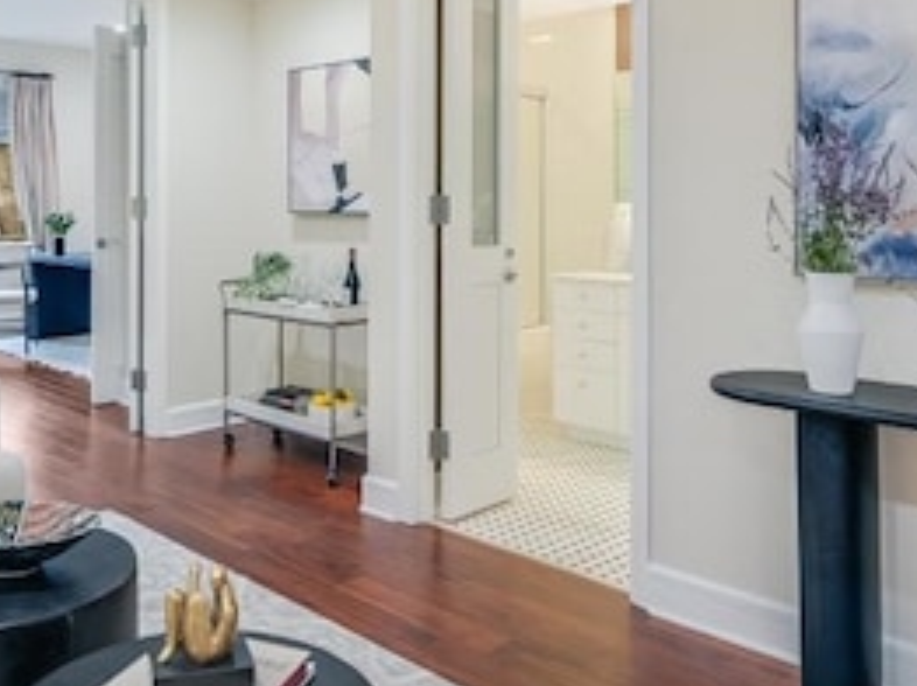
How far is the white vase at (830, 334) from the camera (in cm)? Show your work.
Edges: (830, 272), (830, 396)
Physical span ≈ 31.1 cm
Span in the image = 396 - 272 = 124 px
Focal length ≈ 950 px
Depth = focal length · physical span / span in the image = 950 · 31.1 / 124 = 238.3 cm
